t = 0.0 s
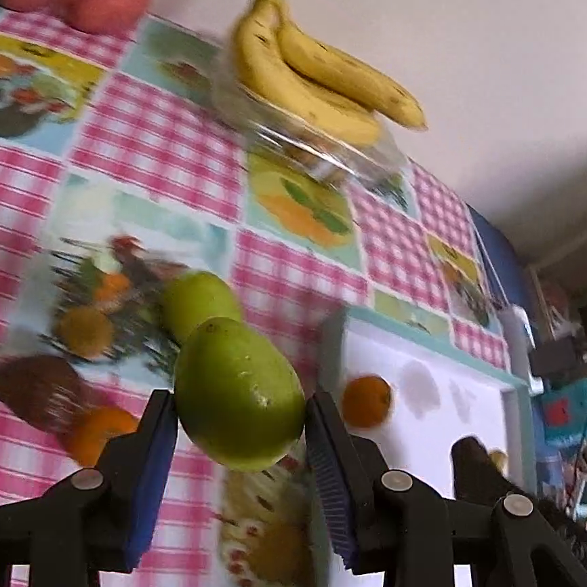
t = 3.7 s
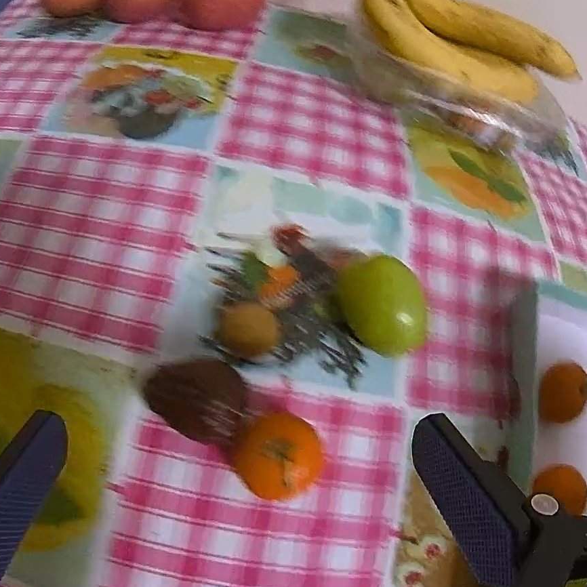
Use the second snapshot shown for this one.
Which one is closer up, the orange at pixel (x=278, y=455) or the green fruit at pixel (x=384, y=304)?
orange
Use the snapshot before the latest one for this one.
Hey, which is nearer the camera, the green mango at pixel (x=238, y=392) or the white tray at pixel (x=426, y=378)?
green mango
